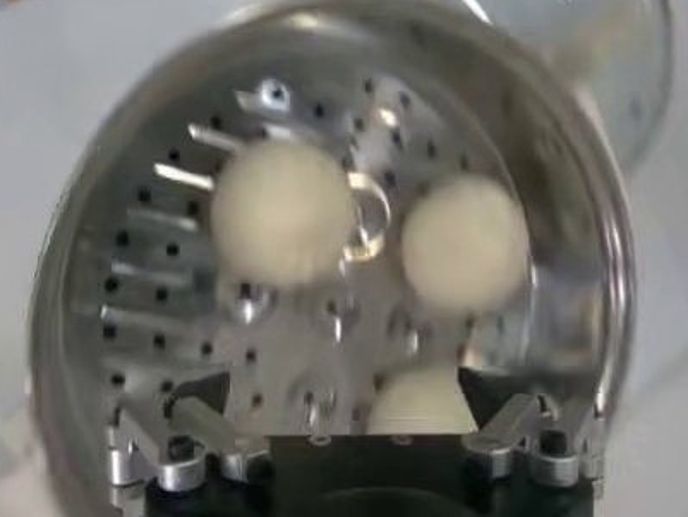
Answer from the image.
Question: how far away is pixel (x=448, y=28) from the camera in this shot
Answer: 10.2 in.

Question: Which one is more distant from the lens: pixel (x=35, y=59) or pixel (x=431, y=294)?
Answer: Pixel (x=35, y=59).

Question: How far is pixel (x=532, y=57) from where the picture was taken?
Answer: 10.6 in.

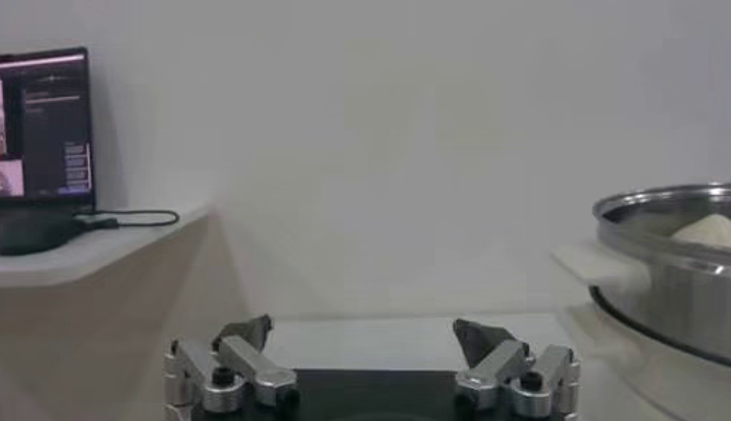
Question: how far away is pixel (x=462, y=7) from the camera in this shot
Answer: 27.0 in.

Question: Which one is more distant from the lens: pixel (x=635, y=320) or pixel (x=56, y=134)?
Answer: Pixel (x=56, y=134).

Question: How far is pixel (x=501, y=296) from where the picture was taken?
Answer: 29.3 in.

